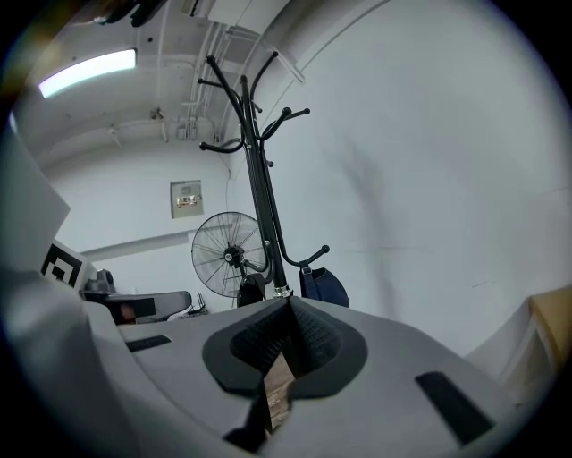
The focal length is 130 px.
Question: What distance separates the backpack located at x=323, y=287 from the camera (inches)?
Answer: It's 11.8 in away.

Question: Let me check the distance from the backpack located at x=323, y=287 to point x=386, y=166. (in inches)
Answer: I'd say 20.1 in.

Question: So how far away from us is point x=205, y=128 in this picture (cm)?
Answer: Roughly 199.0 cm.

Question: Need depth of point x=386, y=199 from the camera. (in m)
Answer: 0.460 m from the camera.

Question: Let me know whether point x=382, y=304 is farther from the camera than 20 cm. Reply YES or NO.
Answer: YES.

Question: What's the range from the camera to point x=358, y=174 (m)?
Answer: Somewhere near 0.536 m.

